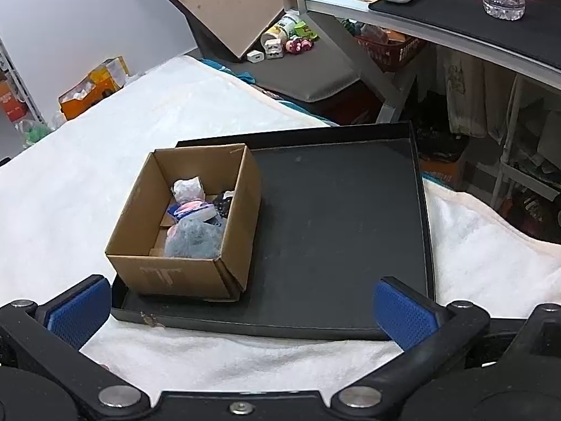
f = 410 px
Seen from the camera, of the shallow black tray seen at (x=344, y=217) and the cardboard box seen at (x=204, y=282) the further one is the shallow black tray.
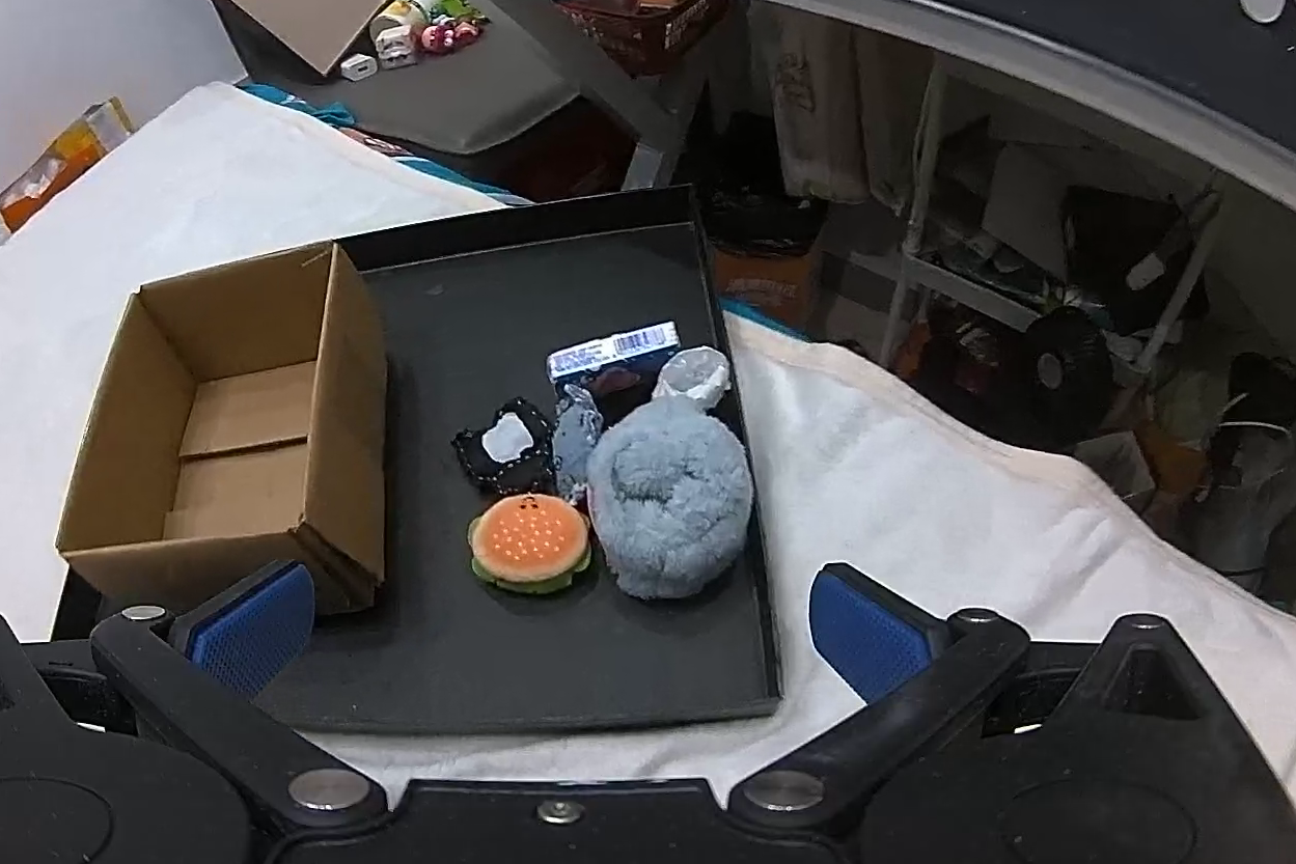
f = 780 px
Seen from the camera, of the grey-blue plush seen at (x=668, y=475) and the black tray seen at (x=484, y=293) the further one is the black tray.
